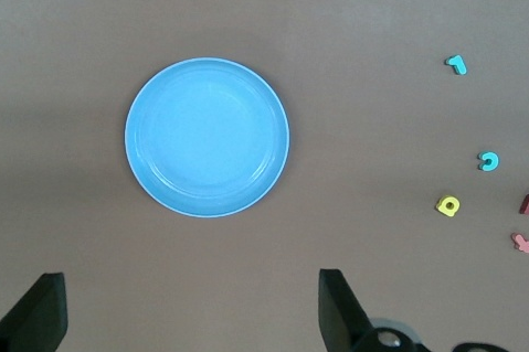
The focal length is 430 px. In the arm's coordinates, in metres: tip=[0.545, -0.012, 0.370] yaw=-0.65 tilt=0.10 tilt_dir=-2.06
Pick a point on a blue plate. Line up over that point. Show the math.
Blue plate: pixel (208, 131)
Spot straight below the gripper: (208, 113)
Offset right in the picture ≈ -0.001 m
Offset up in the picture ≈ -0.023 m
Picture right, in the arm's axes = (cos(yaw), sin(yaw)) = (cos(-0.65), sin(-0.65)) = (0.796, -0.605)
Picture up, in the arm's axes = (-sin(yaw), cos(yaw)) = (0.605, 0.796)
Move = offset right × picture right + offset up × picture up = -0.001 × (0.796, -0.605) + (-0.023) × (0.605, 0.796) = (-0.015, -0.018) m
New position = tip + move = (0.545, -0.012) + (-0.015, -0.018) = (0.530, -0.030) m
Length of the move = √((-0.015)² + (-0.018)²) = 0.023 m
Lined up before moving (within 0.02 m)? 0.023 ≥ 0.02, so no
